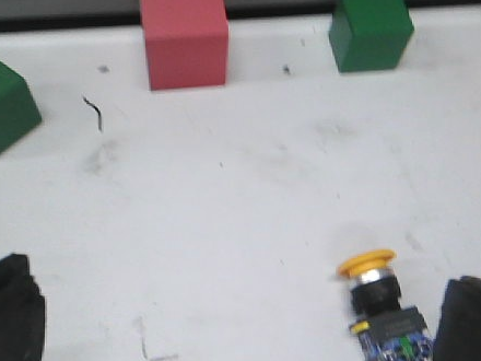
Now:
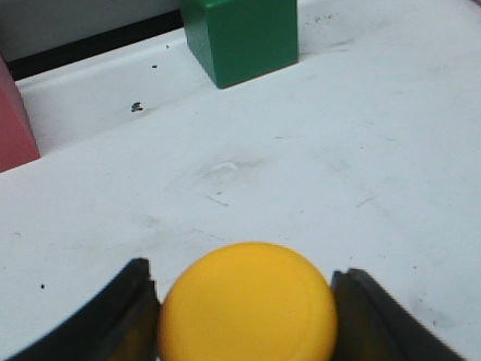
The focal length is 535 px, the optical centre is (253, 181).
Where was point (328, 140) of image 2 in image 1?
[394, 131]
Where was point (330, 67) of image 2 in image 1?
[413, 81]
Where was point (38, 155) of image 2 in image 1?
[223, 84]
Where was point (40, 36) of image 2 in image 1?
[239, 1]
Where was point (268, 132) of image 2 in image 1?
[361, 114]
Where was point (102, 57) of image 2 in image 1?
[270, 24]
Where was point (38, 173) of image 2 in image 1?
[224, 97]
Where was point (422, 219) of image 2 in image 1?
[429, 195]
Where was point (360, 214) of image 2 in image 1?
[397, 182]
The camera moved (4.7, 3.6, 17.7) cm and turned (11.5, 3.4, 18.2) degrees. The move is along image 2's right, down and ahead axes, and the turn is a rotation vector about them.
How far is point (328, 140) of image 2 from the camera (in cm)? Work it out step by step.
In image 1: (394, 131)
Lens distortion: small
Without the rotation = (394, 131) rotated by (-11.5, -3.4, -18.2) degrees = (355, 201)
Parallax in y = 201 - 140 = 61 px
Pixels from centre = 201 - 181 = 20 px
Depth = (focal length * move down - pixels from centre * move ahead) / parallax = (535 * 3.6 - 20 * 17.7) / 61 = (1926 - 354) / 61 = 1572 / 61 = 25.8 cm
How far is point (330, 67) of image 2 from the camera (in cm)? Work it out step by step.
In image 1: (413, 81)
Lens distortion: small
Without the rotation = (413, 81) rotated by (-11.5, -3.4, -18.2) degrees = (355, 150)
Parallax in y = 150 - 67 = 83 px
Pixels from centre = 150 - 181 = -31 px
Depth = (focal length * move down - pixels from centre * move ahead) / parallax = (535 * 3.6 - (-31) * 17.7) / 83 = (1926 - (-548.7)) / 83 = 2474.7 / 83 = 29.8 cm
